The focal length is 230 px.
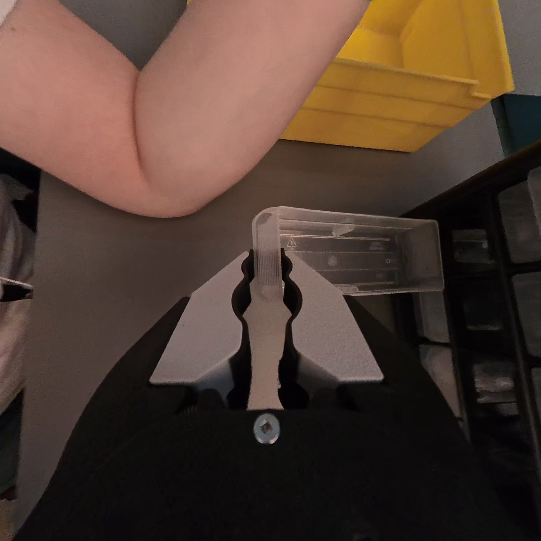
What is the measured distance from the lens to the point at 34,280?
212mm

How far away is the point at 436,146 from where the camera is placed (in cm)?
30.9

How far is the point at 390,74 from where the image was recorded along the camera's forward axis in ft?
0.617

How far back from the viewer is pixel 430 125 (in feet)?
0.805

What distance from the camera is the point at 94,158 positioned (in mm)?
158

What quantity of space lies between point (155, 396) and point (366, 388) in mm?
57

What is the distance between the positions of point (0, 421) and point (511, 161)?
575mm

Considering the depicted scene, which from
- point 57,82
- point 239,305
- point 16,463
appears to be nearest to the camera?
point 239,305

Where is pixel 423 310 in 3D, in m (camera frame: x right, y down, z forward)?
(0.148, 0.038, 0.219)

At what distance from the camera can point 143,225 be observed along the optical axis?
234 mm

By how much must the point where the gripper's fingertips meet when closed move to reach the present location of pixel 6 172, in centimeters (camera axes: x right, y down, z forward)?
(-39.3, -13.4, 18.7)

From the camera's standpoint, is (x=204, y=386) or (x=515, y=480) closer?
(x=204, y=386)

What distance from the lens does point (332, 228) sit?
0.176 meters

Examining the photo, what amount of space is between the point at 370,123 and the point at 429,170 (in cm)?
11.9

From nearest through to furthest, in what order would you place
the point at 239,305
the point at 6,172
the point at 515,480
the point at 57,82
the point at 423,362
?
1. the point at 239,305
2. the point at 57,82
3. the point at 515,480
4. the point at 423,362
5. the point at 6,172

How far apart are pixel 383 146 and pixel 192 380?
1.083 ft

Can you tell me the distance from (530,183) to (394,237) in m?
0.080

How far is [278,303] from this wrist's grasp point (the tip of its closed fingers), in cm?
10.3

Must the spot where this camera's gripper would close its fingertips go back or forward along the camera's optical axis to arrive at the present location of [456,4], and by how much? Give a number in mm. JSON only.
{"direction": "forward", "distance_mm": 96}

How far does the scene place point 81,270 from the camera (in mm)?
219

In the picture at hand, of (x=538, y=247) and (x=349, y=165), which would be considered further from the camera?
(x=349, y=165)

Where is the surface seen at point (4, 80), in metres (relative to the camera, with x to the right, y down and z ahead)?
(-0.142, -0.102, 0.121)

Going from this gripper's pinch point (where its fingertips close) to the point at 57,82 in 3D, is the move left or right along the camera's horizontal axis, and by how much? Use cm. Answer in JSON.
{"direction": "left", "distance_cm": 12.1}

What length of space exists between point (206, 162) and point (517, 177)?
0.206 metres

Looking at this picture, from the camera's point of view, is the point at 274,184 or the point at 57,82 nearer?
the point at 57,82

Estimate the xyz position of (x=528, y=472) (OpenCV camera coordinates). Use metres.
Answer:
(0.167, 0.131, 0.147)

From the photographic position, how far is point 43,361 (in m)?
0.203
